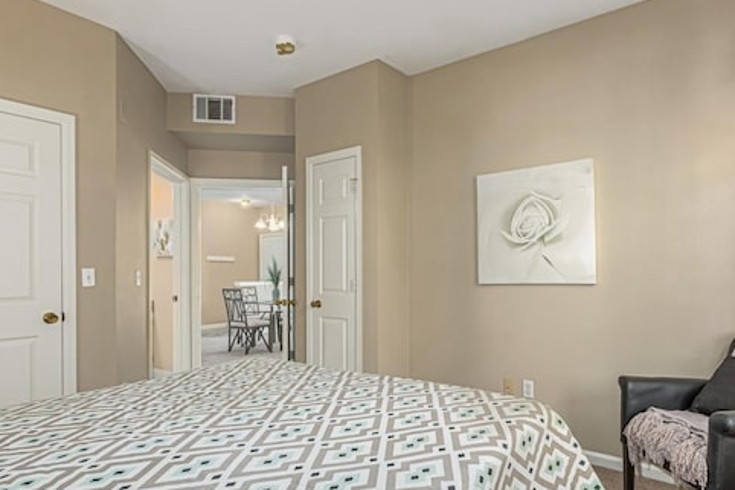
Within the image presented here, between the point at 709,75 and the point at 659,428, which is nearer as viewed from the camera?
the point at 659,428

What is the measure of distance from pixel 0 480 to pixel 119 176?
250 centimetres

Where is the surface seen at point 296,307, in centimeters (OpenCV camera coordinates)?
(-57, 51, 408)

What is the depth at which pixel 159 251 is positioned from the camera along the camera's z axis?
5.95m

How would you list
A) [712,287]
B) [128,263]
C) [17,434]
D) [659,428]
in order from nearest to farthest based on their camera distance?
[17,434] < [659,428] < [712,287] < [128,263]

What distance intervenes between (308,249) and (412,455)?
2898 mm

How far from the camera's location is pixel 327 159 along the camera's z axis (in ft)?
12.8

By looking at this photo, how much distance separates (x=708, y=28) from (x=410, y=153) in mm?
1913

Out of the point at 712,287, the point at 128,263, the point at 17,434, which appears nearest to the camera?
the point at 17,434

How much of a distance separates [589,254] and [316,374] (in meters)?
1.84

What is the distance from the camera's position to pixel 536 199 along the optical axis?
3231 mm

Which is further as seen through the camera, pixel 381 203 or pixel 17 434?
pixel 381 203

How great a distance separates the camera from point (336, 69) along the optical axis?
3797 millimetres

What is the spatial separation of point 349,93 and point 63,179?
1.97m

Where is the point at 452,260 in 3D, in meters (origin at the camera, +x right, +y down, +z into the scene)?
(0.61, 0.11, 3.65)

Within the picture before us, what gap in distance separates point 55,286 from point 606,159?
3.24 meters

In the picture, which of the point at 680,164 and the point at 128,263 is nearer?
the point at 680,164

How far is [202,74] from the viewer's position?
393cm

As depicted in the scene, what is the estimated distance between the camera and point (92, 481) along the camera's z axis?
103 cm

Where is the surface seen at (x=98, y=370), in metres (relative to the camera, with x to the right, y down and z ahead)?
(-1.61, 0.75, 3.00)

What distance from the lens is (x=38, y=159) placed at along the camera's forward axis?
2.80m

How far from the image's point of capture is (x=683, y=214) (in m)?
2.74

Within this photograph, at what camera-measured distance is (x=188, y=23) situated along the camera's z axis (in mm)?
3128
